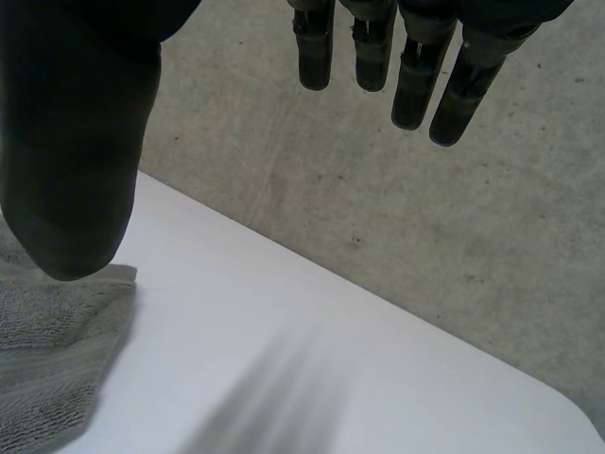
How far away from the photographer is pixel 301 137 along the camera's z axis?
0.682 m

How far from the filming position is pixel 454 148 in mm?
605

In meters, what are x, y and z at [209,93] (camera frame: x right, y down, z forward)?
(-0.175, -0.254, 0.722)

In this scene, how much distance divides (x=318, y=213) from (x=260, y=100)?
235 millimetres

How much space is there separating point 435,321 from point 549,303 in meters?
0.182

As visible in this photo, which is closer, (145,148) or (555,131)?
(555,131)

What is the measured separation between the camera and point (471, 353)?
625 mm

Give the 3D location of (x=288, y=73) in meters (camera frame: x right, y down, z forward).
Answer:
(-0.019, -0.270, 0.667)

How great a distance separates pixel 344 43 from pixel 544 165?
37.6 cm

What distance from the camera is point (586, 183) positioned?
1.825ft

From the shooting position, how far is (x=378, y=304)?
25.93 inches

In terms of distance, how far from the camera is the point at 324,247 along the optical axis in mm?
706

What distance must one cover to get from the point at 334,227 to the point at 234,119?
0.920 feet

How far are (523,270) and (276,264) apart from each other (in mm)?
409

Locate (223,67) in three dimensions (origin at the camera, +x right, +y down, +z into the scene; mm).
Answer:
(-143, -296, 703)

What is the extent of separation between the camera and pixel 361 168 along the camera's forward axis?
658mm

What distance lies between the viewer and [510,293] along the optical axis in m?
0.617

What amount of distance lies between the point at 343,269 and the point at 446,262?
0.596 ft

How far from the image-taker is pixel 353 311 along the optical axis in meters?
0.606
